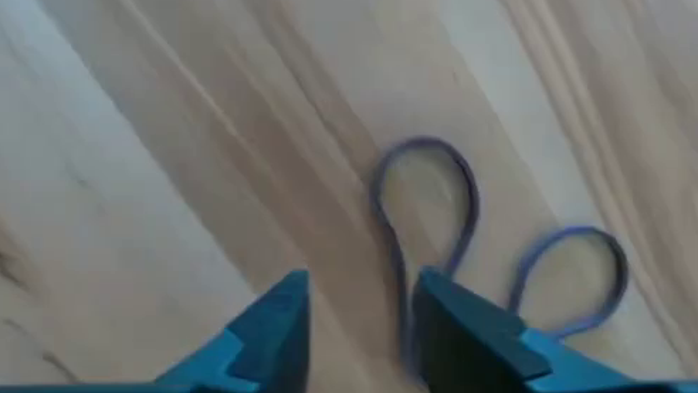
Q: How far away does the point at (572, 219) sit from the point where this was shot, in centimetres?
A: 14.4
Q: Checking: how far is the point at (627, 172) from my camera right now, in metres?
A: 0.145
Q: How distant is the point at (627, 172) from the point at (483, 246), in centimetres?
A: 5.1
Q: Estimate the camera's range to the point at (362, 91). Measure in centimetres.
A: 13.0
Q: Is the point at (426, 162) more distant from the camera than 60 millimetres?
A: Yep.
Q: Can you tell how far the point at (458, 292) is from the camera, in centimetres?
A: 9.0
